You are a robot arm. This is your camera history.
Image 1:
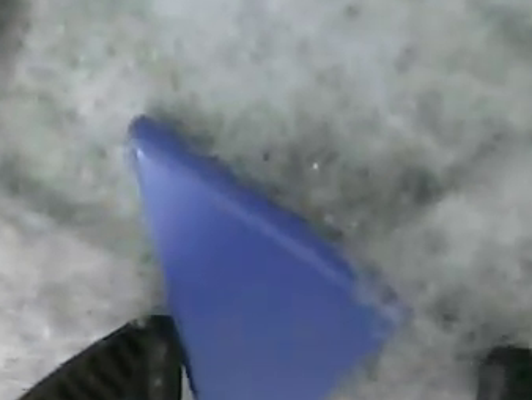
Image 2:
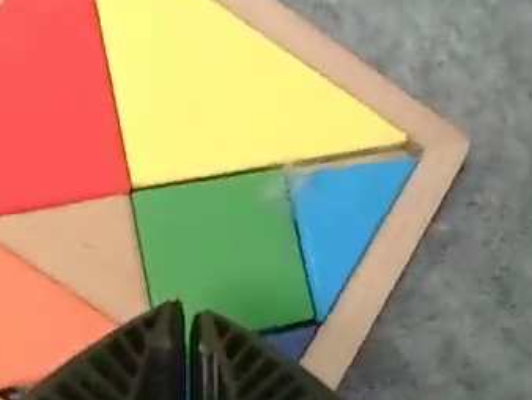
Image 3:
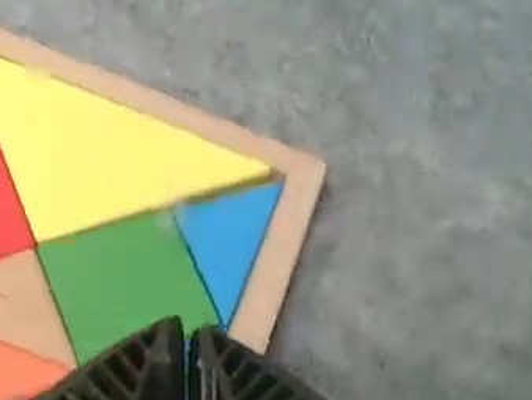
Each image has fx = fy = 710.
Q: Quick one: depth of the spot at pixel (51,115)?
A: 199 mm
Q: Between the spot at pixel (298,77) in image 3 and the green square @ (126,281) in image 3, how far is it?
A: 88 mm
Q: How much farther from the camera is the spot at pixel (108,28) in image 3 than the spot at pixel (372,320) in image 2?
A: 51 mm
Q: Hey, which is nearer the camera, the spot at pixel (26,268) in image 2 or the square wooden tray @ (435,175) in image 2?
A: the spot at pixel (26,268) in image 2
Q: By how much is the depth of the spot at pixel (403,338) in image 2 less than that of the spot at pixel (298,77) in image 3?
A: 50 mm
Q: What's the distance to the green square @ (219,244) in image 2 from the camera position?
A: 169 mm
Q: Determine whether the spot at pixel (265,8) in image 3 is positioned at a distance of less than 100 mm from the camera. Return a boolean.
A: false
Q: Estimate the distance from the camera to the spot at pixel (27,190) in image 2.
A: 159 mm
